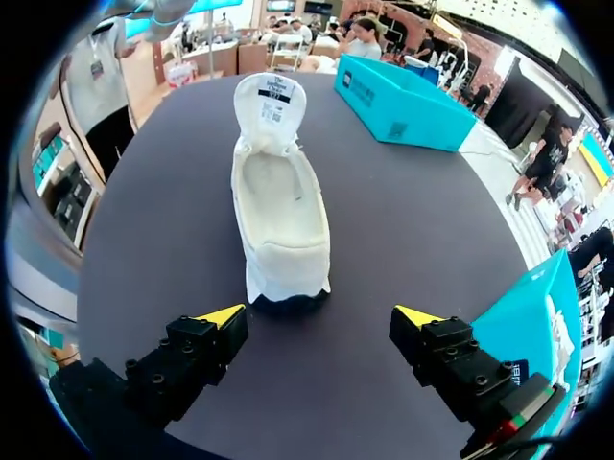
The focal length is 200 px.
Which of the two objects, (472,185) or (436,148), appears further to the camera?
(436,148)

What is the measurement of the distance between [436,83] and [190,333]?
3966 mm

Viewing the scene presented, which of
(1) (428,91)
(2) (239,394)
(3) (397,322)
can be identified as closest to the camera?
(3) (397,322)

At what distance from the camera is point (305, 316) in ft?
0.695

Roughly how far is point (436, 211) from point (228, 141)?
16.64 inches

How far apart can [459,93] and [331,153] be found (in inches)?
208.02

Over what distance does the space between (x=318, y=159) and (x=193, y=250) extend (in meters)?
0.253

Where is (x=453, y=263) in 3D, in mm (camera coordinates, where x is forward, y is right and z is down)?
(278, 218, 45)

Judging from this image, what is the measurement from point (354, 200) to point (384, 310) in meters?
0.167

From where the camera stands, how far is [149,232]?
0.732 feet

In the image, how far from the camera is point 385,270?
0.254m

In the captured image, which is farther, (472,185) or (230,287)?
(472,185)

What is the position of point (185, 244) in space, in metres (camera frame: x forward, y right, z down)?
(0.227, -0.180, 0.012)

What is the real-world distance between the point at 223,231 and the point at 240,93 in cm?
17.2

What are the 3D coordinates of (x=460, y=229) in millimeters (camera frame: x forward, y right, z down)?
(317, 265, -12)

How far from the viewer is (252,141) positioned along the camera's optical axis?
199 millimetres

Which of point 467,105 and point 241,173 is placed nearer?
point 241,173

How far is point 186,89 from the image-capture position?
0.501 m

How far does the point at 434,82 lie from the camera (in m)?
2.241

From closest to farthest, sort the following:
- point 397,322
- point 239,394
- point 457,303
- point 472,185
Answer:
point 397,322
point 239,394
point 457,303
point 472,185

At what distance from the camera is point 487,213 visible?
36.7cm

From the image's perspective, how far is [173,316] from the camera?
179mm

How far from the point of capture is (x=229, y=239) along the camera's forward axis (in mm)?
242
